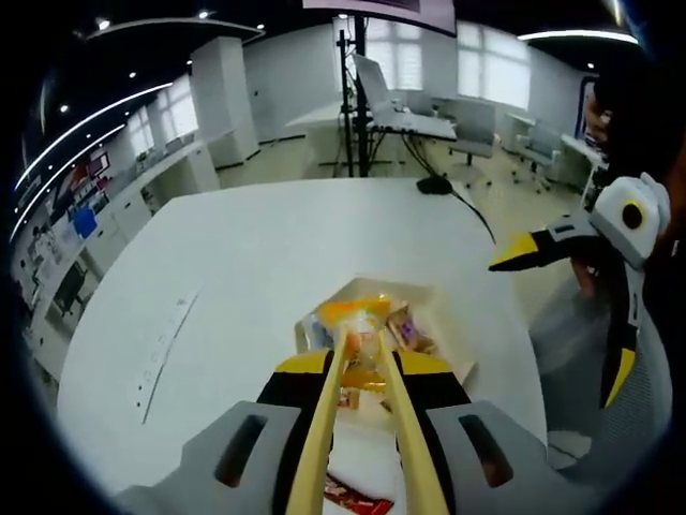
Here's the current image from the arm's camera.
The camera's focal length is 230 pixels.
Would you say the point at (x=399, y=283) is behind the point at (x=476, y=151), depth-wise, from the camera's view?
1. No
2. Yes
1
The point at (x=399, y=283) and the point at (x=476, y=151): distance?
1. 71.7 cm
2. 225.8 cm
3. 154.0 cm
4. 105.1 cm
2
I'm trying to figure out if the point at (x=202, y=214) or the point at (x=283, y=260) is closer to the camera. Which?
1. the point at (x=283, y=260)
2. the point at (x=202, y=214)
1
